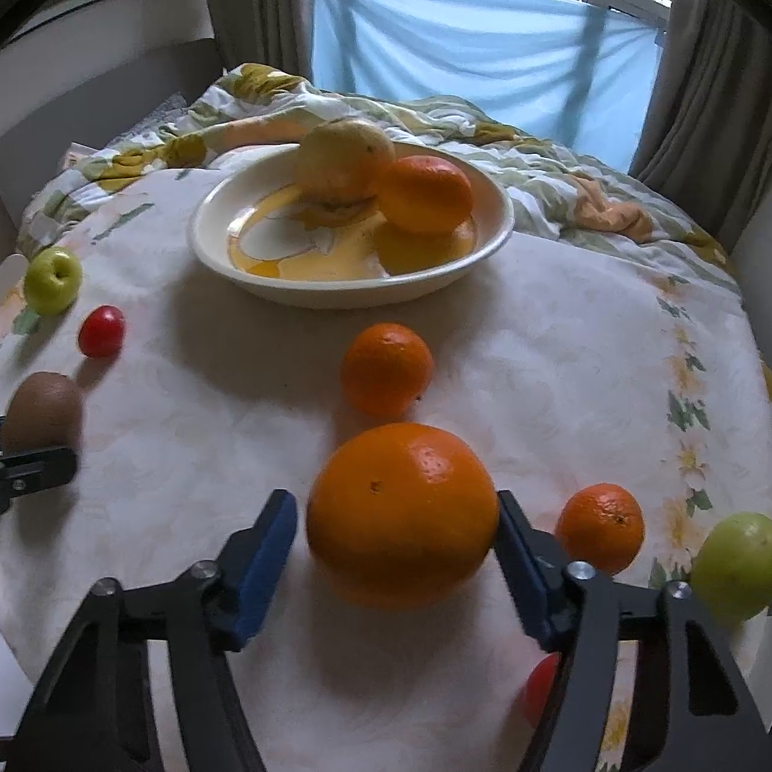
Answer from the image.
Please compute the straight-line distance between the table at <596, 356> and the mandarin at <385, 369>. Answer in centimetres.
12.5cm.
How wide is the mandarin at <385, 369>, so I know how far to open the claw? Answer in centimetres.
3.3cm.
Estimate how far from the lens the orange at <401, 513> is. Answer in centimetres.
8.9cm.
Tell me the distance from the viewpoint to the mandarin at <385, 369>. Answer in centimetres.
13.2cm.
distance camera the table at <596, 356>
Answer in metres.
0.178m.
